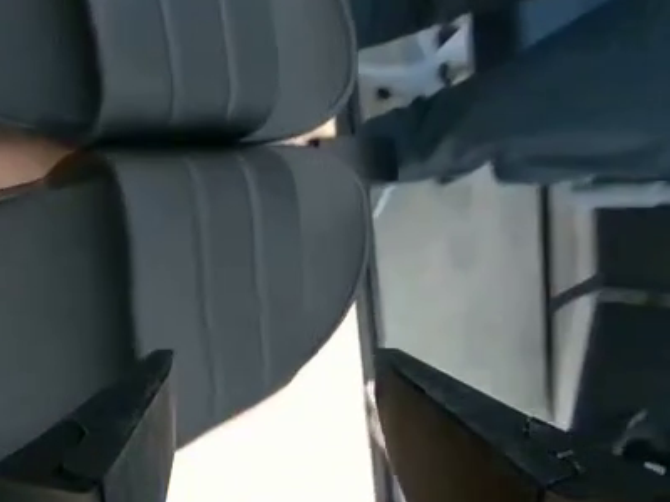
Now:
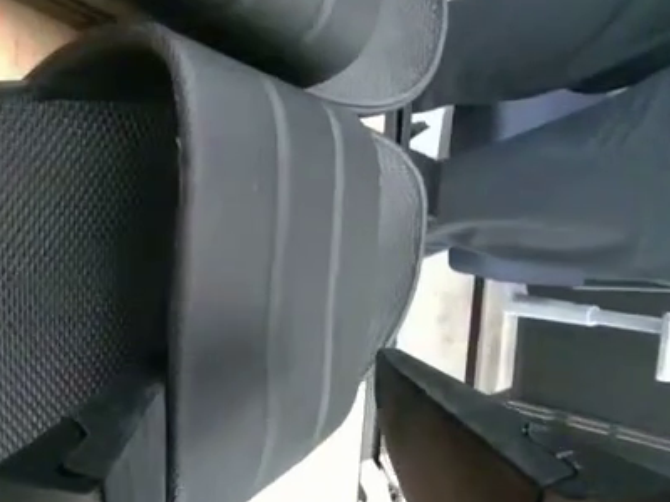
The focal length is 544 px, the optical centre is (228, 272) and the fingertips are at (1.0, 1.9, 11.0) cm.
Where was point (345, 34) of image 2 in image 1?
[253, 108]
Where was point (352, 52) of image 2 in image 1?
[264, 113]
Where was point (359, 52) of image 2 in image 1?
[271, 110]
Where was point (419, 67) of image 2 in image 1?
[341, 82]
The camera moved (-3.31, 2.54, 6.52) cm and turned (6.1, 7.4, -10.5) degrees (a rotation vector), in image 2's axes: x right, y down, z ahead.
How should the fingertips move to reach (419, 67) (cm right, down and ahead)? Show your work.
Match in image 1: (341, 82)
Lens distortion: small
Without the rotation = (341, 82) rotated by (-6.1, -7.4, 10.5) degrees = (293, 164)
Parallax in x = 293 − 419 = -126 px
Pixels from centre = 293 − 228 = 65 px
Depth = (focal length × move right − pixels from centre × move ahead) / parallax = (544 × (-3.31) − 65 × 6.52) / (-126) = (-1800.64 − 423.8) / (-126) = -2224.44 / (-126) = 17.7 cm
Right of the camera = (x − centre x) × depth / focal length = (419 − 228) × 17.7 / 544 = 6.2 cm
Down from the camera = (y − centre y) × depth / focal length = (67 − 272) × 17.7 / 544 = -6.7 cm
Offset = (right, down, depth) − fingertips = (6.2, -6.7, 17.7) − (1.0, 1.9, 11.0) = (5.2, -8.6, 6.7) cm
If I closed now, would that point be between the fingertips? no
